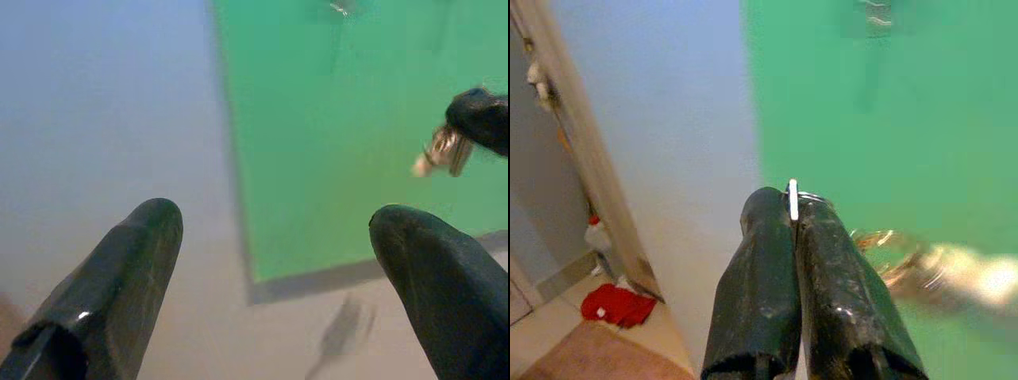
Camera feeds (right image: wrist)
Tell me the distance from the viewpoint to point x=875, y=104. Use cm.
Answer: 20.4 cm
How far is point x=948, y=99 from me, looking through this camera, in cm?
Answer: 18.3 cm
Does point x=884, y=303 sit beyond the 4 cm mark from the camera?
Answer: Yes
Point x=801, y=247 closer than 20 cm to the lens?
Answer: Yes
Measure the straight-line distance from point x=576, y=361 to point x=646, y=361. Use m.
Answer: 0.216 m
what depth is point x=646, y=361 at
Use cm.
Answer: 90.4 cm
